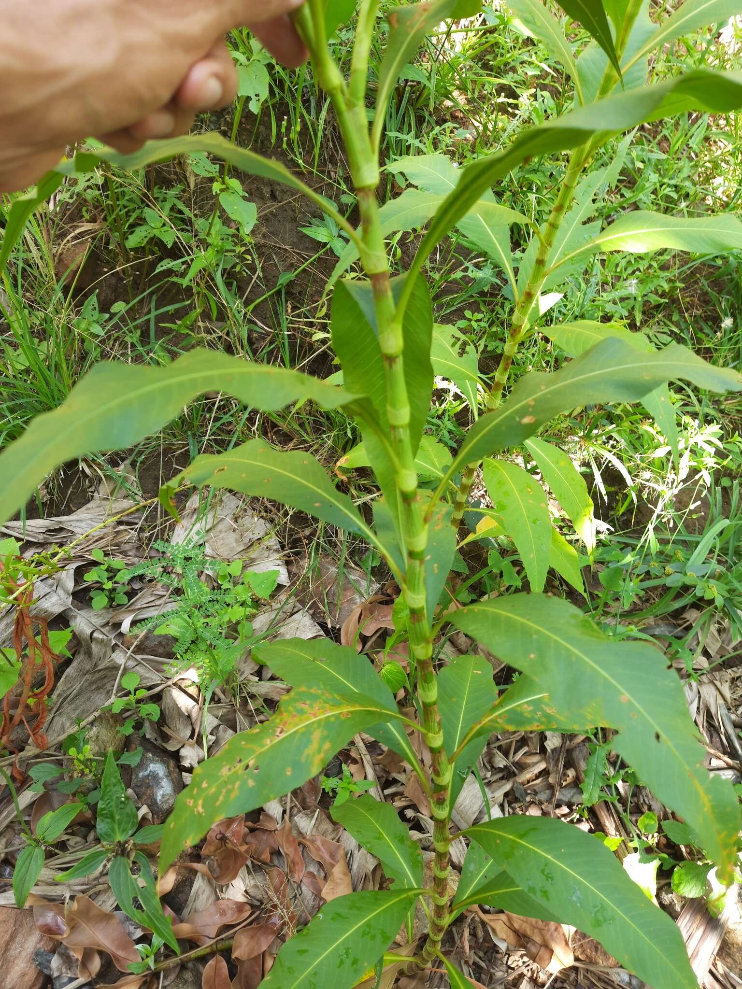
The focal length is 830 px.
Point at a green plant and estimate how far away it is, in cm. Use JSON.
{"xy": [125, 856], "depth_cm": 72.2}
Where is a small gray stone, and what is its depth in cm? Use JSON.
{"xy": [156, 780], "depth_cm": 78.9}
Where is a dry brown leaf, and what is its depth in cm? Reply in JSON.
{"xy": [532, 938], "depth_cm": 74.3}
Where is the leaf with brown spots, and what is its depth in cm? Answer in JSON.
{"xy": [268, 761], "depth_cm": 51.3}
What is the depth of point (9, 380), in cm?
95.0
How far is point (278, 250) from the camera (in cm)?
106.1
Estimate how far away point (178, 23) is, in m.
0.447
